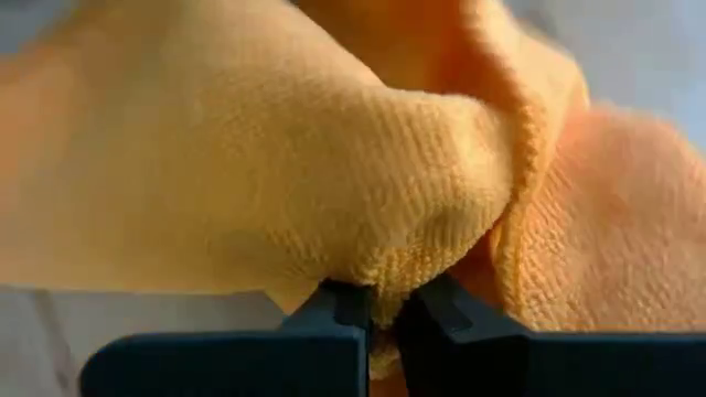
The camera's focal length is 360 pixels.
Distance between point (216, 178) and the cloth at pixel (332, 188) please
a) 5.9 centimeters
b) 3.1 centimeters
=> b)
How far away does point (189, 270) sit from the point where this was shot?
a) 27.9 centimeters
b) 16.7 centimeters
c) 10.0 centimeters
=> c)
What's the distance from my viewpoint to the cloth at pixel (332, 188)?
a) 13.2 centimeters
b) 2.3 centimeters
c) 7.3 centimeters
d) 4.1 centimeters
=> c)
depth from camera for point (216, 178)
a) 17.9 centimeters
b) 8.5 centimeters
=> b)
